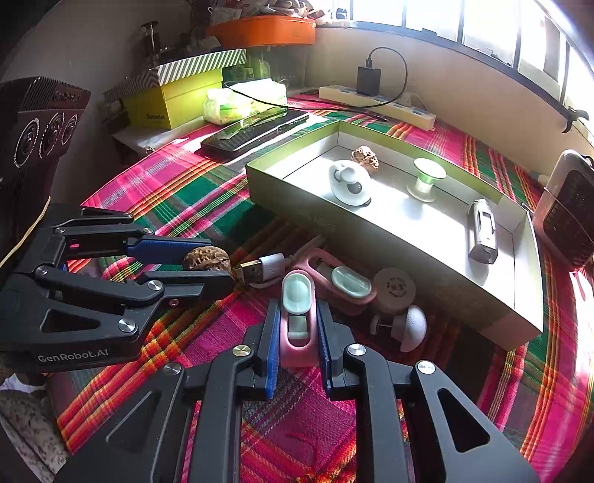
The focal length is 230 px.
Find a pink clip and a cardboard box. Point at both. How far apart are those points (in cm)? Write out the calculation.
Pink clip: pixel (297, 353), depth ≈ 9.8 cm
Cardboard box: pixel (456, 277), depth ≈ 10.1 cm
Gap in the image plane ≈ 9.2 cm
Depth gap = 10.1 - 9.8 = 0.3 cm
Straight-line distance = √(gap in the image plane² + depth gap²) = √(9.2² + 0.3²) = 9.2 cm
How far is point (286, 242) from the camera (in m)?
0.164
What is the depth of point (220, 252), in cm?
13.3
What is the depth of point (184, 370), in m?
0.066
